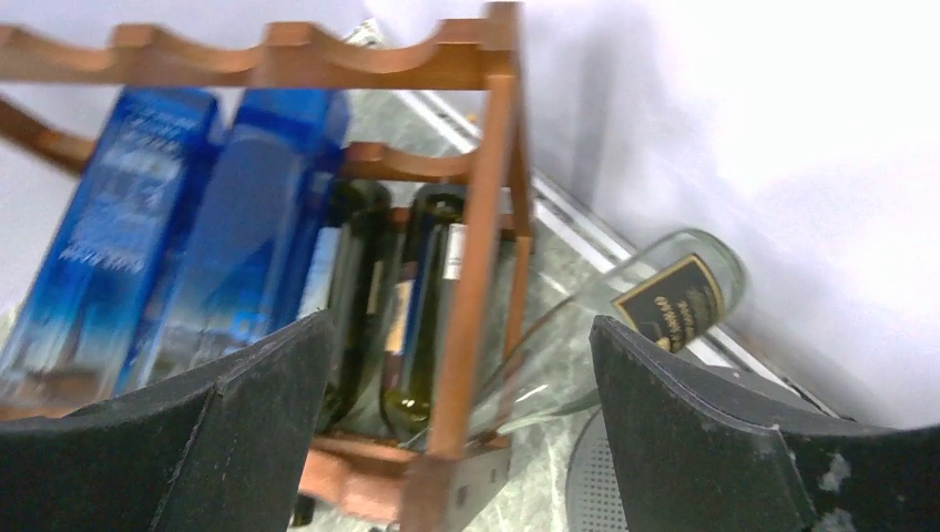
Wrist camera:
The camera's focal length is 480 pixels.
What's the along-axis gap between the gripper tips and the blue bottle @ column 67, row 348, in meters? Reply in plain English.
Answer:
Ignoring sideways offset, the blue bottle @ column 67, row 348 is ahead of the fingertips along the gripper's axis by 0.061 m.
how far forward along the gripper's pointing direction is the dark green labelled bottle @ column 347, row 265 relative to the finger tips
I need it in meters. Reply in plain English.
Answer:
To be level with the dark green labelled bottle @ column 347, row 265, the gripper must still advance 0.181 m.
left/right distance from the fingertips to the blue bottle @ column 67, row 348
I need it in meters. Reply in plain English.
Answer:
The left/right displacement of the blue bottle @ column 67, row 348 relative to the tool tip is 0.240 m to the left.
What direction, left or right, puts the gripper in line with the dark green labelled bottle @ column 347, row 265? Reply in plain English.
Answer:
Horizontally, the dark green labelled bottle @ column 347, row 265 is offset from the gripper to the left.
